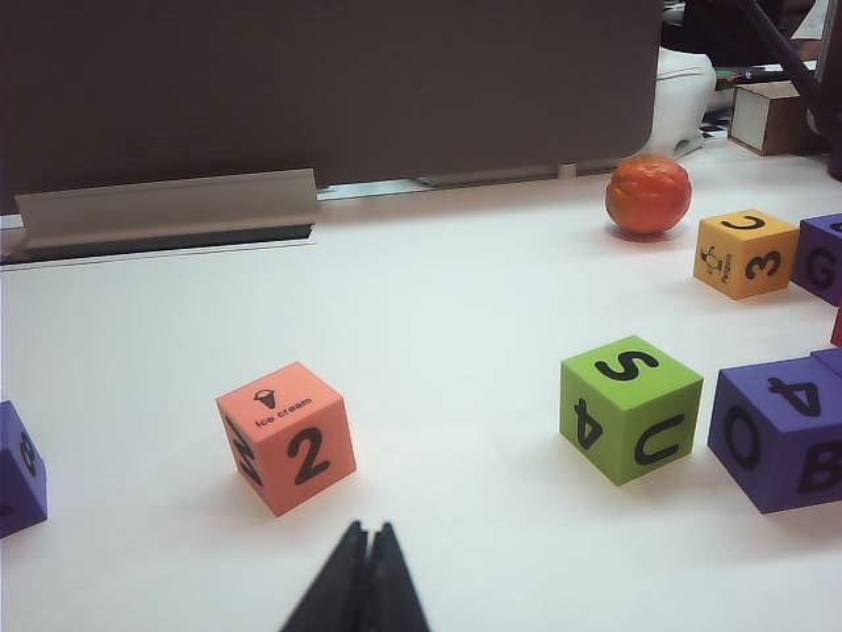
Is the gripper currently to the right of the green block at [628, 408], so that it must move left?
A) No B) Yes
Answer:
A)
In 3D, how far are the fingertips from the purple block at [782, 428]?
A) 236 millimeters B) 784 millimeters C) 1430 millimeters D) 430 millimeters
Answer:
A)
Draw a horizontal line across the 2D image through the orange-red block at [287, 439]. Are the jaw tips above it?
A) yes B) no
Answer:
B)
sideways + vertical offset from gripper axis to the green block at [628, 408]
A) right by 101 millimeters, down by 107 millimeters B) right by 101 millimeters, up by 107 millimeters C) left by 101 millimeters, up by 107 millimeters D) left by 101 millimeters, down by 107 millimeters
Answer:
A)
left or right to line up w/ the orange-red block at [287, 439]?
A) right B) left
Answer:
B)
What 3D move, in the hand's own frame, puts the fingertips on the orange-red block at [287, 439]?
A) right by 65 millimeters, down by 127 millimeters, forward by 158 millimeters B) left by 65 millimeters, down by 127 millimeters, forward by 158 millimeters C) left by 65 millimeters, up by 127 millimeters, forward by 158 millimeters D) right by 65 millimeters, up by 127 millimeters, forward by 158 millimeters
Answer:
B)
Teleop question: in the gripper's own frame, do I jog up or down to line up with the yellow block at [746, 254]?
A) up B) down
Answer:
B)
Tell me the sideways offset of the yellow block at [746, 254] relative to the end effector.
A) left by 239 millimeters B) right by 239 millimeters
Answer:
B)
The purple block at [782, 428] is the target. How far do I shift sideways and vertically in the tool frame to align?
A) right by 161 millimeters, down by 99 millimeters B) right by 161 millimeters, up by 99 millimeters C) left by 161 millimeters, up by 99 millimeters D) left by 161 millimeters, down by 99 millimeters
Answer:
A)
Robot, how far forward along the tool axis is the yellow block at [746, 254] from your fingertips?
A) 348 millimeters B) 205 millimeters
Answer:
A)
